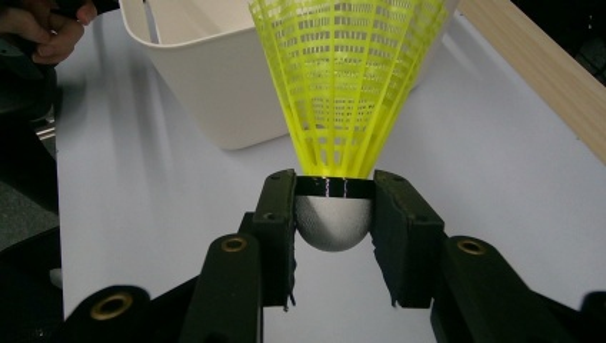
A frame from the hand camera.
### Is pixel (102, 45) farther from the camera than pixel (409, 265)?
(A) No
(B) Yes
B

### When you look at this picture and think about how far things are from the camera, which would you say is nearer, pixel (166, 102) or pixel (439, 243)?
(A) pixel (166, 102)
(B) pixel (439, 243)
B

### distance from pixel (102, 45) to pixel (165, 96)?
(A) 19.6 cm
(B) 9.4 cm
(C) 13.6 cm
(D) 6.5 cm
C

### Depth reading at pixel (199, 172)?
(A) 66.5 cm
(B) 296.1 cm
(C) 31.5 cm
(D) 140.3 cm
C

### the depth at pixel (187, 63)?
(A) 19.8 cm
(B) 34.7 cm
(C) 60.8 cm
A

